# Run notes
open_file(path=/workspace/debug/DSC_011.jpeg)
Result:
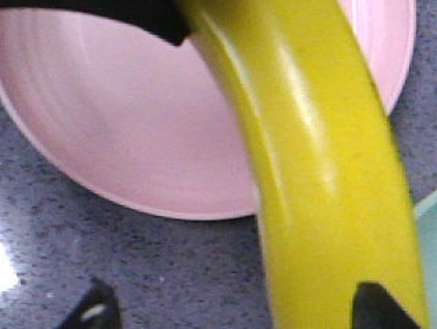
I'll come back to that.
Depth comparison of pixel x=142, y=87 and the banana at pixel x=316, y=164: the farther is pixel x=142, y=87.
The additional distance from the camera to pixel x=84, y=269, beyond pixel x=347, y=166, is 15.4 cm.
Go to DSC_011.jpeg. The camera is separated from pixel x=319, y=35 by 15.9 cm.
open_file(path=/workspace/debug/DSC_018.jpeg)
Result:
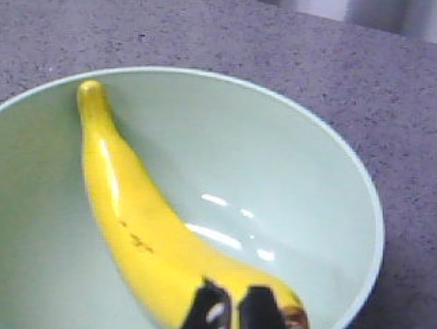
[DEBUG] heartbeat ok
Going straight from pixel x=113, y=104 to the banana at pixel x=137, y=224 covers 7.4 cm.
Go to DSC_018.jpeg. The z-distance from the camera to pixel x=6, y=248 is 32.8 cm.
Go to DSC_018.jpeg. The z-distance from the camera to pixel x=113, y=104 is 36.8 cm.
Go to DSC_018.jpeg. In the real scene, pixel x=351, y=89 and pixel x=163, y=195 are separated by 21.9 cm, point to point.
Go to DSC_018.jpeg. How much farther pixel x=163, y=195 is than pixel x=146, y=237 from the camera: 6.4 cm.
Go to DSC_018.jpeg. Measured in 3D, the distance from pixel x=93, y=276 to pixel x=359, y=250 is 14.1 cm.
